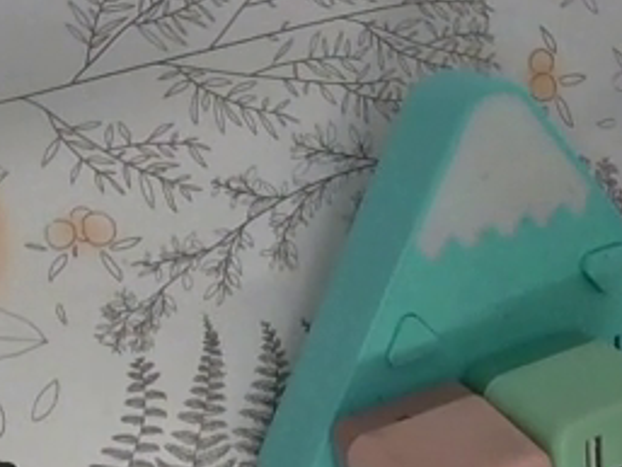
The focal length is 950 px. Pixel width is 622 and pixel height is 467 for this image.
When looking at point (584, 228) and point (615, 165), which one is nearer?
point (584, 228)

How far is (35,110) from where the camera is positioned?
0.260 m

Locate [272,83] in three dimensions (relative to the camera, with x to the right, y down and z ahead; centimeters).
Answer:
(-1.1, -4.3, 28.4)

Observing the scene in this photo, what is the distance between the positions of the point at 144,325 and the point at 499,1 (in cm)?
15.1

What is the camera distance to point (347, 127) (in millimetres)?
293

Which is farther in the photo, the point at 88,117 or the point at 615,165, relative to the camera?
the point at 615,165

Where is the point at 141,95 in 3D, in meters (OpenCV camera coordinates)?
(-0.047, -0.037, 0.270)

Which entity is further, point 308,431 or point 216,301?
point 216,301

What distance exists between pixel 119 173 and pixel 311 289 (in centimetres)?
6.6

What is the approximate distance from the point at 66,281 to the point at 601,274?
153 millimetres

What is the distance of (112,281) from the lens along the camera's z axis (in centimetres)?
26.7

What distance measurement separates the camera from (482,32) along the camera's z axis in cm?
30.9

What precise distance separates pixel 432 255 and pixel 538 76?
0.093 m

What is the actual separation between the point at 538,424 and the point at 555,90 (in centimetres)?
13.0

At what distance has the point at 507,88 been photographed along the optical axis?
0.255m

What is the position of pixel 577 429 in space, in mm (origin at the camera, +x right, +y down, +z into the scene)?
(65, 48, 228)

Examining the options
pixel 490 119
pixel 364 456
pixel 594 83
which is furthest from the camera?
pixel 594 83

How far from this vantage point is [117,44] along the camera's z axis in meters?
0.268

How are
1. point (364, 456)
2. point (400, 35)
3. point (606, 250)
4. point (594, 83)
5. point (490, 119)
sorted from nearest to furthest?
point (364, 456)
point (490, 119)
point (606, 250)
point (400, 35)
point (594, 83)

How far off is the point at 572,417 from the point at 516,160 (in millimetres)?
72

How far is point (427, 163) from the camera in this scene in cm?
25.5

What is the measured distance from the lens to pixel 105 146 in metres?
0.267

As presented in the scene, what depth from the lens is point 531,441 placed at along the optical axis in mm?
226
